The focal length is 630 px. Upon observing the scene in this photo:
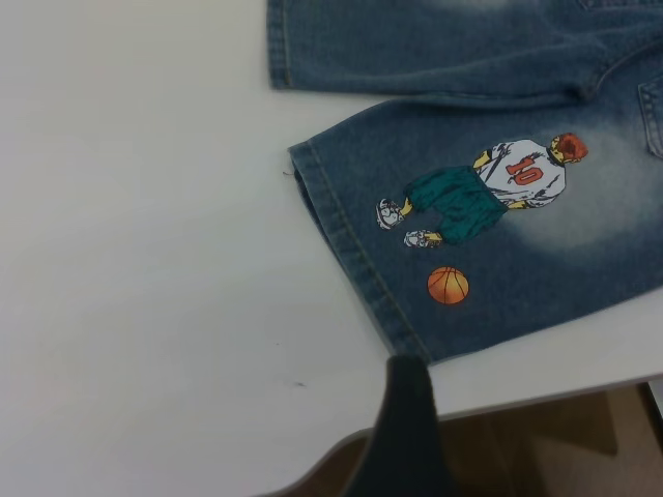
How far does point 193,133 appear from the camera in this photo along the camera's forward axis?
48.4 cm

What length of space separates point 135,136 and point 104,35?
117mm

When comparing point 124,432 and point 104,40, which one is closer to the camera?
point 124,432

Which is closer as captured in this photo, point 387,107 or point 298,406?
point 298,406

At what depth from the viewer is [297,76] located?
0.509 meters

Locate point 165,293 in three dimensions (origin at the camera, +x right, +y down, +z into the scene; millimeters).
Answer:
(-112, 25, 412)

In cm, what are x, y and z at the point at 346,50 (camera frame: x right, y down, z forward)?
(0.7, -16.8, 52.1)

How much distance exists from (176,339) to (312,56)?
0.260 meters

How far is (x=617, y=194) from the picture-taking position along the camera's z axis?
0.459 m

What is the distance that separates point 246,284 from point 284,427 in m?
0.099

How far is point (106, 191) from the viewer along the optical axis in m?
0.454

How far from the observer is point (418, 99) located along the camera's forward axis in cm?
48.8

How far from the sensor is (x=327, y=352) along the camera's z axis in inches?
15.51

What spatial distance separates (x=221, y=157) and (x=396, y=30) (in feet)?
0.610

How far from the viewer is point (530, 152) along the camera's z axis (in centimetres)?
47.7

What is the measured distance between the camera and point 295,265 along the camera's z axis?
16.76 inches

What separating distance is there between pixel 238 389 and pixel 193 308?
64 millimetres

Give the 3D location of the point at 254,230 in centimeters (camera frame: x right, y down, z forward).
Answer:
(-5.8, -1.7, 43.9)

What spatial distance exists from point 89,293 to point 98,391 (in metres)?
0.068

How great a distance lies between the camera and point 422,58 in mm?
513
